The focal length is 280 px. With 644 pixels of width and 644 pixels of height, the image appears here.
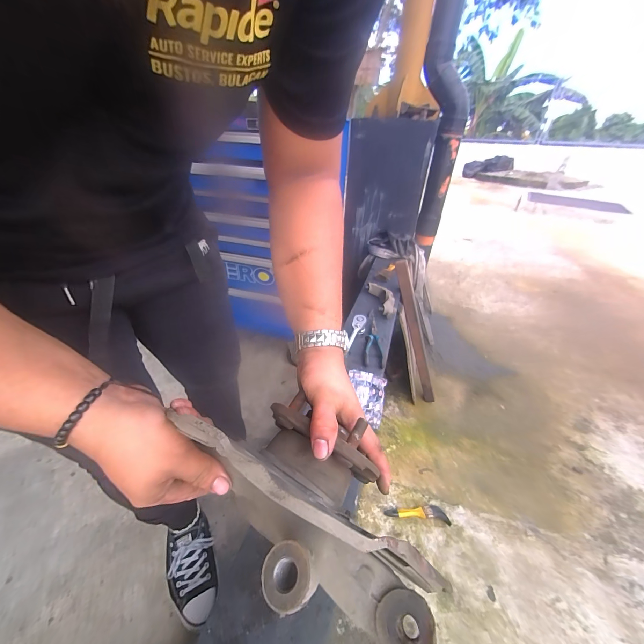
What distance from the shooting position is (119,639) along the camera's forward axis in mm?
600

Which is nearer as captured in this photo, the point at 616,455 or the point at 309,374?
the point at 309,374

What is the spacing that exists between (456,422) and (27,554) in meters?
1.364

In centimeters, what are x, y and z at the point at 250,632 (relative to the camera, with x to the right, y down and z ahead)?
(-7.7, 33.5, 29.7)

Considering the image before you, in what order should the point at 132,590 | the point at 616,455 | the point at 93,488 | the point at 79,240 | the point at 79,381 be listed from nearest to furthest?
the point at 79,381 < the point at 79,240 < the point at 132,590 < the point at 93,488 < the point at 616,455

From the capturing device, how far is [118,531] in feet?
2.466

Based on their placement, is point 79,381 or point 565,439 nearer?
point 79,381

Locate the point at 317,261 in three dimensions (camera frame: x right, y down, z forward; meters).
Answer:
(-0.005, -0.070, 0.320)

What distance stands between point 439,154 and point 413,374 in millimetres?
1008

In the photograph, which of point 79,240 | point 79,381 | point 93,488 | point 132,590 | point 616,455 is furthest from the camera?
point 616,455

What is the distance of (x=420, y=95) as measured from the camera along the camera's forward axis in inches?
44.61

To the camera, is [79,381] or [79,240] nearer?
[79,381]

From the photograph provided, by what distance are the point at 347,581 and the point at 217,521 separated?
75.3cm

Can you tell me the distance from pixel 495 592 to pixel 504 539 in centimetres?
13.8

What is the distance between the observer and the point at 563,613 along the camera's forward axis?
68.4 cm

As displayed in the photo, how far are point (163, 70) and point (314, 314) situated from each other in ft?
0.755

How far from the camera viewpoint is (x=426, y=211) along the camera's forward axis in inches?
53.84

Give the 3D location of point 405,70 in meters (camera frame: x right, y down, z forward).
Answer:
(0.332, -1.004, 1.098)

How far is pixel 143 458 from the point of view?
8.53 inches

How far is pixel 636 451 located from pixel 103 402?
5.799ft

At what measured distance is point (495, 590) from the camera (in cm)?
70.3

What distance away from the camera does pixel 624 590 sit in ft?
2.409

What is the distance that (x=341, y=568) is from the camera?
217 mm
